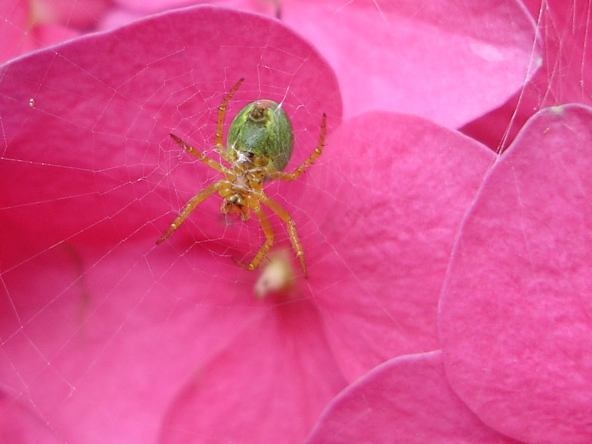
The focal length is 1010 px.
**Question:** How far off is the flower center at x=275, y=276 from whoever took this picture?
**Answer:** Around 2.3 inches

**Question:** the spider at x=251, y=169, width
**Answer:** Around 0.5 inches

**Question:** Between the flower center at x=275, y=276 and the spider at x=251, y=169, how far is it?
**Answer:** Around 0.3 inches

